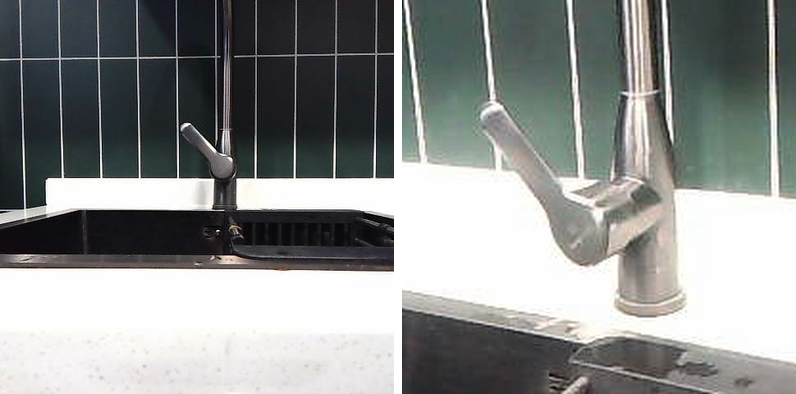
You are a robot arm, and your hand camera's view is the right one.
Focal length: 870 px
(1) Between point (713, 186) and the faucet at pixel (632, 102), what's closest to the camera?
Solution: The faucet at pixel (632, 102)
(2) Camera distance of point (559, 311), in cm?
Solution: 58.6 centimetres
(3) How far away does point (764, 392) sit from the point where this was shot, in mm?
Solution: 453 millimetres
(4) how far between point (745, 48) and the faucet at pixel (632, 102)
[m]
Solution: 0.098 metres
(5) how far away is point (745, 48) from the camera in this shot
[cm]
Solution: 57.6 centimetres
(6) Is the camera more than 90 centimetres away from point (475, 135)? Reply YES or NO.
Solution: NO
